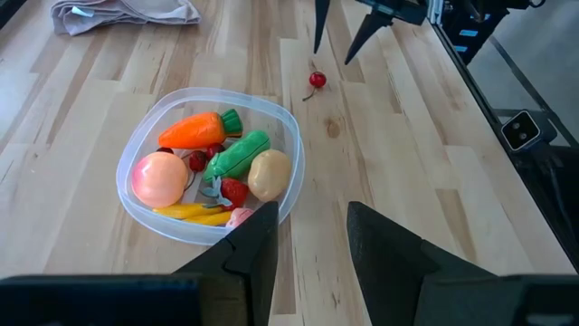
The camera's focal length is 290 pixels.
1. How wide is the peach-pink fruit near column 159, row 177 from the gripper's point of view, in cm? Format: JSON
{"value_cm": 5.3}
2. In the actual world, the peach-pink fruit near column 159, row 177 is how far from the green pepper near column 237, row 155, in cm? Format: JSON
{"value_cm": 8.1}
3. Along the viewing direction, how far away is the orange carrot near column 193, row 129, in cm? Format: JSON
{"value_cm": 31.8}
